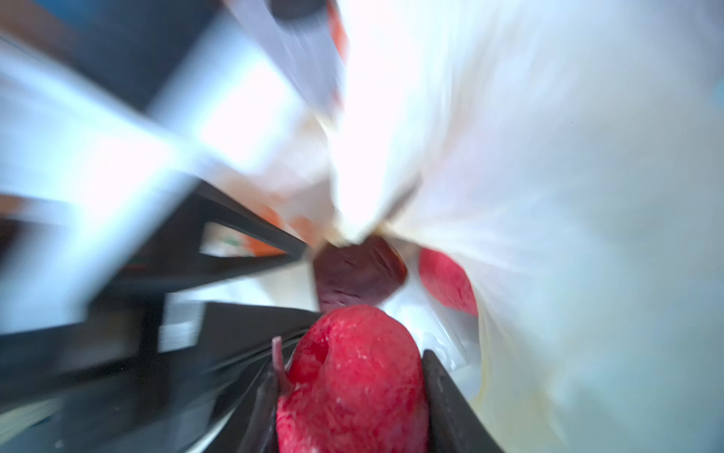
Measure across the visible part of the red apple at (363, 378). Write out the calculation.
True span ~ 4.4 cm
Edges: (284, 378), (424, 378)
Apparent span = 424 - 284 = 140 px
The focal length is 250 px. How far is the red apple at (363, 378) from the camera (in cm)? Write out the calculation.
Depth = focal length * true span / apparent span = 250 * 4.4 / 140 = 7.9 cm
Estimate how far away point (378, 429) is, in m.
0.070
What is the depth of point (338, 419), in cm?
7.0
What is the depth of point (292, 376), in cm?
8.0
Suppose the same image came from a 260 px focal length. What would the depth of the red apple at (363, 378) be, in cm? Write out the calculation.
Depth = focal length * true span / apparent span = 260 * 4.4 / 140 = 8.2 cm
